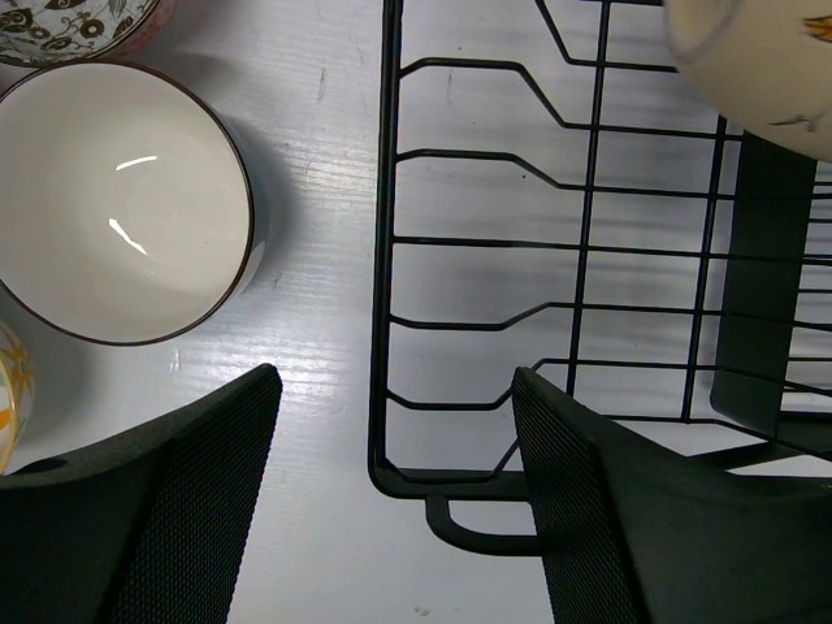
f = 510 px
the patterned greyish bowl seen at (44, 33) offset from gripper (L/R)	16.5 cm left
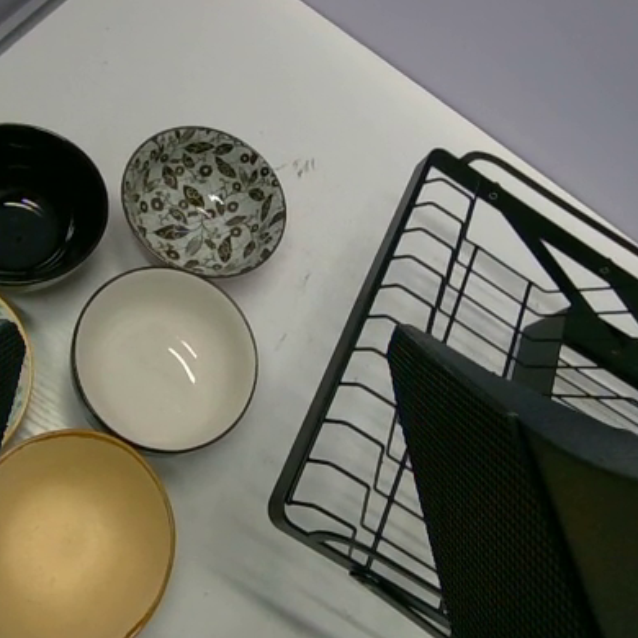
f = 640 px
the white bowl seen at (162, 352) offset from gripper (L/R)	4.0 cm left
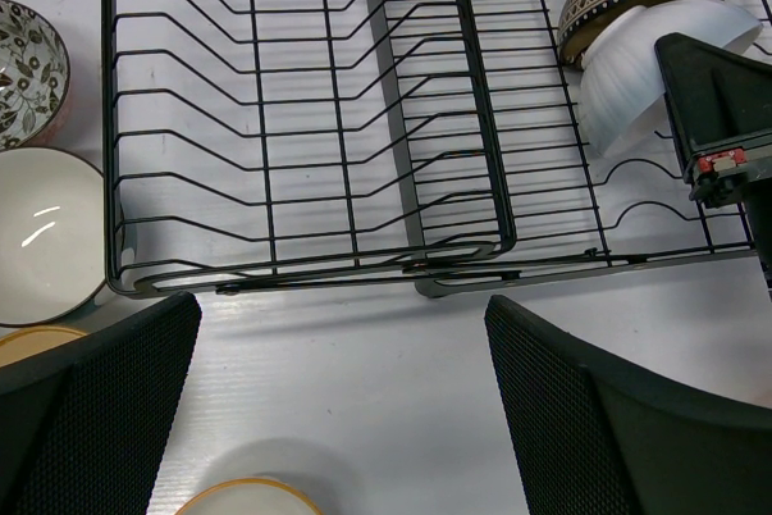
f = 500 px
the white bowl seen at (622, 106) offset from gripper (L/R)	17.1 cm right
